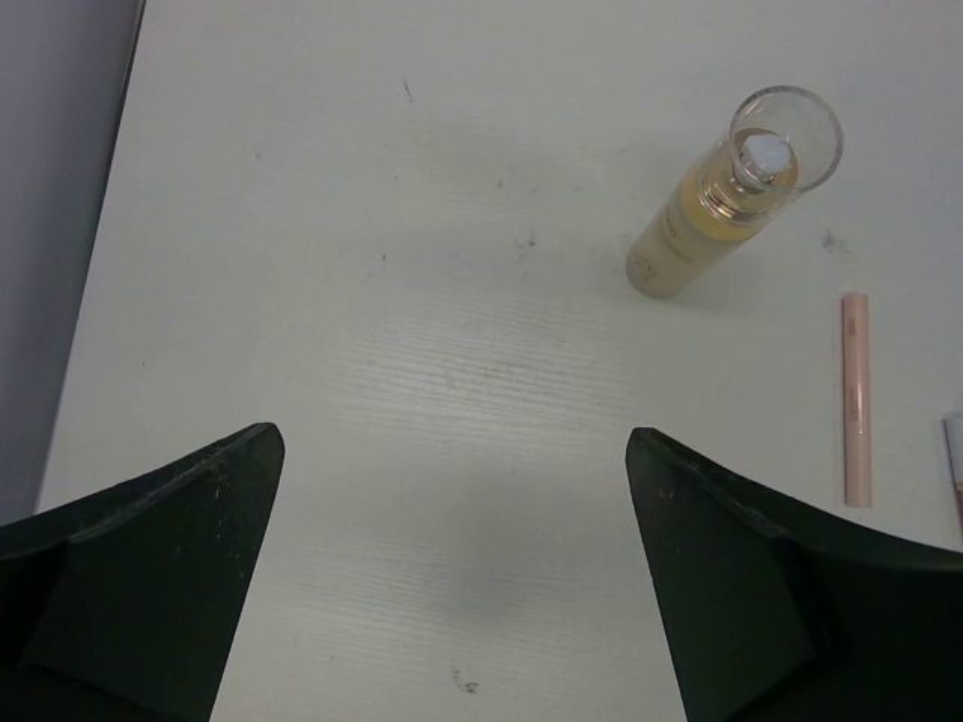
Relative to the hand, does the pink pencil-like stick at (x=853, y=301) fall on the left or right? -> The answer is right.
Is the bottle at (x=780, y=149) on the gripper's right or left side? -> Right, as far as I can tell.
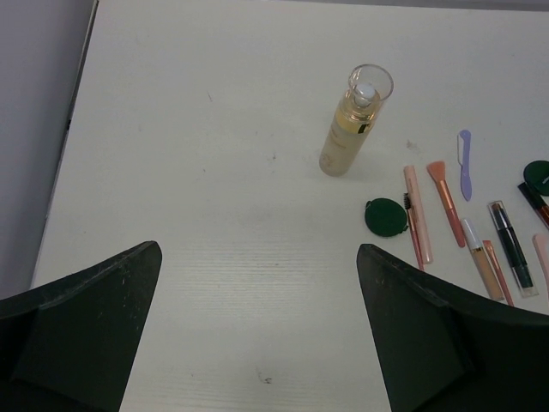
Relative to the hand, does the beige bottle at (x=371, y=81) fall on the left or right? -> The answer is right.
